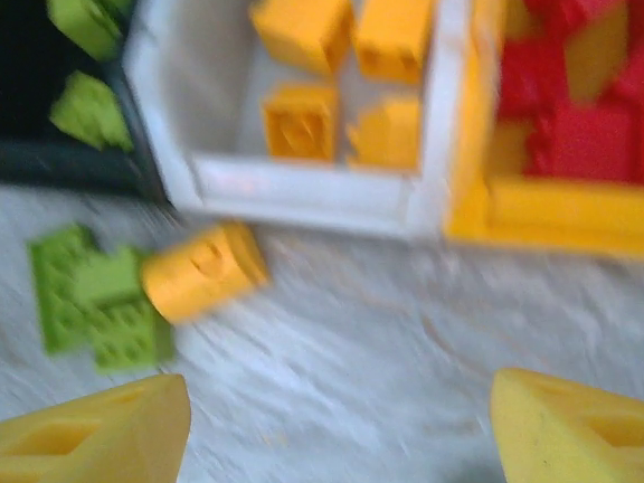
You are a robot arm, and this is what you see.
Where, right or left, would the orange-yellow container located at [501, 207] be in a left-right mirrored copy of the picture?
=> left
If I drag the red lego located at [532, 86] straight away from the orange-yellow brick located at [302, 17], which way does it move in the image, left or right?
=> right
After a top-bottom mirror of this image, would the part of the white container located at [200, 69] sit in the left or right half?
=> left
